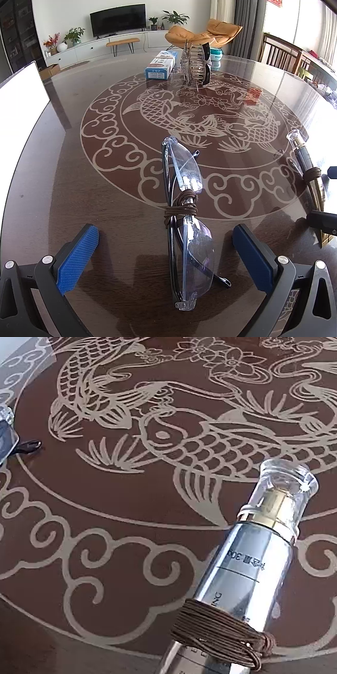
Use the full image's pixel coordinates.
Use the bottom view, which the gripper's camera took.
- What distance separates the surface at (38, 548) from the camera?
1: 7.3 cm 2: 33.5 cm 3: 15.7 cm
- 3
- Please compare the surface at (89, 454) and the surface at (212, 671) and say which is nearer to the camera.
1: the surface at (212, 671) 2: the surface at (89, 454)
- 1
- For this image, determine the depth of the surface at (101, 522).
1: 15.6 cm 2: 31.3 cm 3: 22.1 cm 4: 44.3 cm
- 1
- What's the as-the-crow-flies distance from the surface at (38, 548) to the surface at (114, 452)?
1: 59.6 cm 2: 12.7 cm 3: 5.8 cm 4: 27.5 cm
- 3
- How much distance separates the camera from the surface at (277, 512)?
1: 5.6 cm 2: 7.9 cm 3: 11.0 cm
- 3
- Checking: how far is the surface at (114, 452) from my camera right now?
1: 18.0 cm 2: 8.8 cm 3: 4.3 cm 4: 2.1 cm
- 1
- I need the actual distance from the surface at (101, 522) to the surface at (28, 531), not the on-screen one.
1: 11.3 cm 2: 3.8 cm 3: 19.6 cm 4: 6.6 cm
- 2
